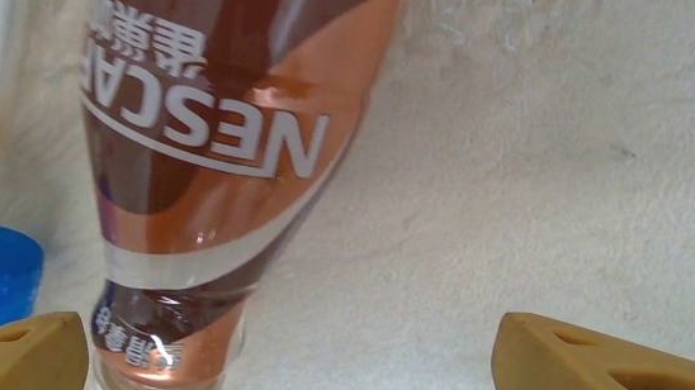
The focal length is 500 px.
Sideways distance, fingertips to the brown Nescafe bottle near column 226, row 96 (centimeters)? Answer in JSON. Use signs: + is right.
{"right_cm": -1.0}
How far is the brown Nescafe bottle near column 226, row 96 from the tool's pointing line, up or down, in the wrist camera image (centimeters)? Answer in JSON. Use signs: + is up.
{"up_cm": 4.6}
